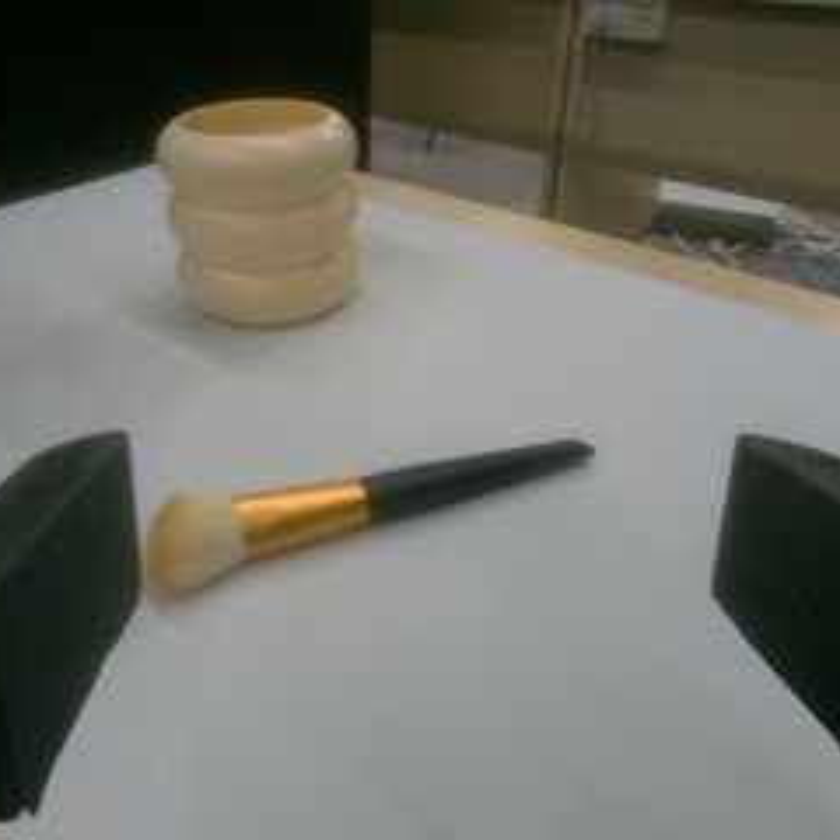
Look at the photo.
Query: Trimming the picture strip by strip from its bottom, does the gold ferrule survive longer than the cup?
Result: No.
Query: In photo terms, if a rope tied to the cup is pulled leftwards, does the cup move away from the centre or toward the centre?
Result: Away from the centre.
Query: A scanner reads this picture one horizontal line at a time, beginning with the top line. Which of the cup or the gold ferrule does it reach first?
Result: The cup.
